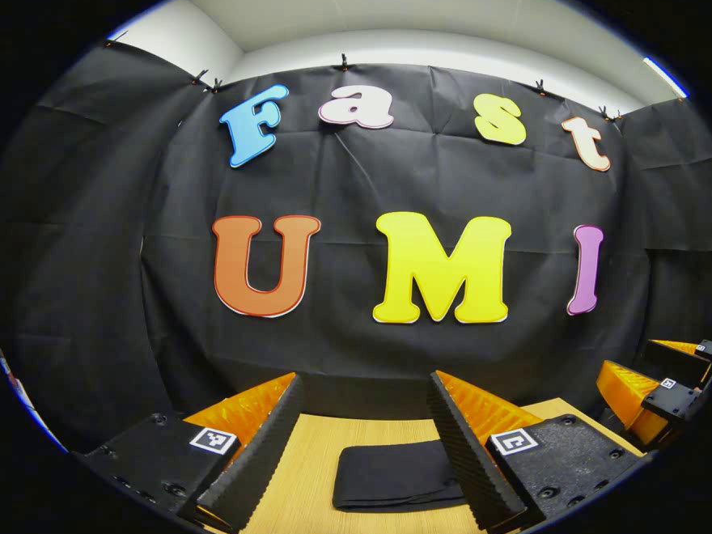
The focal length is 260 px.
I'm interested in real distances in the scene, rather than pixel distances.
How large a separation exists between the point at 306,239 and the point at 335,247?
0.260 feet

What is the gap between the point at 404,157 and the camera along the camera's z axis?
63.7 cm

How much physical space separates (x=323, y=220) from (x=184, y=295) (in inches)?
18.90

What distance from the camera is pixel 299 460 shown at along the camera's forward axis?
42.6cm

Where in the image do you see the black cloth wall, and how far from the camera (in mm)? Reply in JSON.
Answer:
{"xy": [375, 260], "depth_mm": 627}

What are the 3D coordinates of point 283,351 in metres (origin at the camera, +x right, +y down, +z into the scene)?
(-0.188, 0.244, 0.614)

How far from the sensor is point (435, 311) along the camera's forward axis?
59.6 cm

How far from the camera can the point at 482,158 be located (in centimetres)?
61.7

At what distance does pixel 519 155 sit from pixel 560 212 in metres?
0.232

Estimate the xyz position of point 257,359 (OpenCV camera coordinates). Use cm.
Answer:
(-26.4, 27.6, 61.3)

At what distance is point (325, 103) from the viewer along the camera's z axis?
671mm

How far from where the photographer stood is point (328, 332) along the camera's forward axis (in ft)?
2.012

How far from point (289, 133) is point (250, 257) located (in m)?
0.434

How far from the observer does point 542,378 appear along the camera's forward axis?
56.9 centimetres

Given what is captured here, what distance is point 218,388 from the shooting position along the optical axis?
639 millimetres

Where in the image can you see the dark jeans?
[395, 476]

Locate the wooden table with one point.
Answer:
(310, 478)
